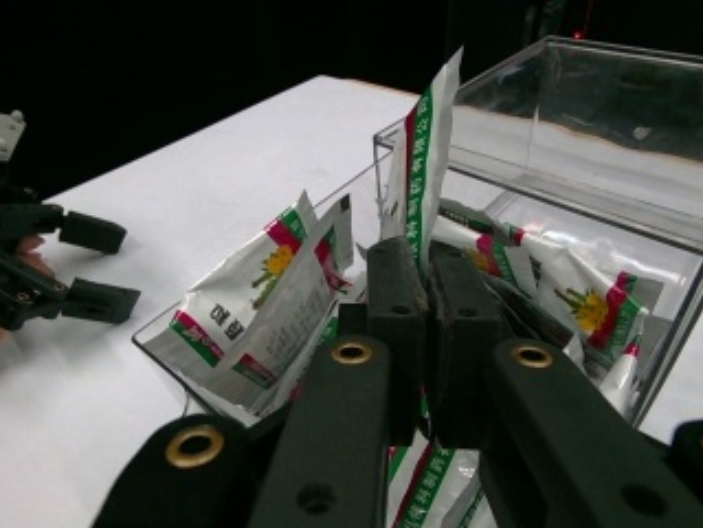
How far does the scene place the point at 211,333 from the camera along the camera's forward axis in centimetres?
17.7

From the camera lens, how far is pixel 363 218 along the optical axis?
0.780 ft

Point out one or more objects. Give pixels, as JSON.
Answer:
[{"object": "white sachet", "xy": [427, 141]}]

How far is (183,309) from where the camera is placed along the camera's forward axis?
0.17m

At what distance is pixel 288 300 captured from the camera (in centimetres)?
17.7

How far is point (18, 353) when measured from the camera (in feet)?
0.99

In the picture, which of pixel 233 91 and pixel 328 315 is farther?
pixel 233 91

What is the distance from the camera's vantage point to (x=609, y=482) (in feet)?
0.16

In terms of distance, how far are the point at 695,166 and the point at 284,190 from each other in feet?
1.01

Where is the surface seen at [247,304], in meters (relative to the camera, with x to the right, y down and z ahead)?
(-0.040, 0.016, 0.187)

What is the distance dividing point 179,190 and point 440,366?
406mm

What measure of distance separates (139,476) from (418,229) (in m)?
0.07

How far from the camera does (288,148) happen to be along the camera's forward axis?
48.0cm

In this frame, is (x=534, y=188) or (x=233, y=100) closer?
(x=534, y=188)

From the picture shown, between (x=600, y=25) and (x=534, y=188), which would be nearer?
(x=534, y=188)

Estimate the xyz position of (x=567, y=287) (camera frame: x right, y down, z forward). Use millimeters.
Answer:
(94, 10, 202)

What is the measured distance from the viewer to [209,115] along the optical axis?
1.22 m

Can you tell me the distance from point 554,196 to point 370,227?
9.4 centimetres
